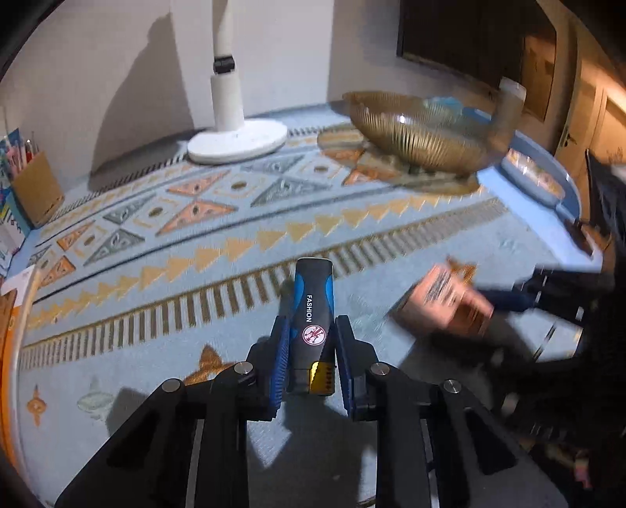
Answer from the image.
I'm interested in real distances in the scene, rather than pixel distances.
[INFO] distant one of point column 439, row 233, point column 339, row 440: point column 439, row 233
[INFO] point-to-point distance point column 339, row 440–point column 439, row 233: 19.5 cm
[INFO] point column 312, row 359 depth from viewpoint: 10.8 cm
[INFO] camera range to point column 242, row 90: 34.6 cm
[INFO] measured depth of point column 508, row 299: 11.8 cm
